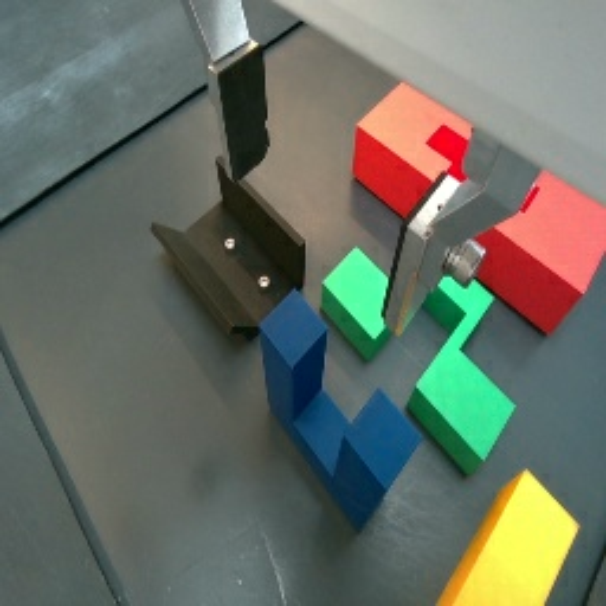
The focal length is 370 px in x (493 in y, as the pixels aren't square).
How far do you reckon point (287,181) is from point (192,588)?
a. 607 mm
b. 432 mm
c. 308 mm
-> c.
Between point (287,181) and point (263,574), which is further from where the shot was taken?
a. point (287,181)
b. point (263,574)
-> a.
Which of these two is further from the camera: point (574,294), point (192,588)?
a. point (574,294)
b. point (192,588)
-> a.
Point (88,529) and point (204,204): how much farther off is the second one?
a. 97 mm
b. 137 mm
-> b.
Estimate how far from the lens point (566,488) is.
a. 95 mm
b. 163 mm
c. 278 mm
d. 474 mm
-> c.
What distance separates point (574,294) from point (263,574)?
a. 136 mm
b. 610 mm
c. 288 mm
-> c.
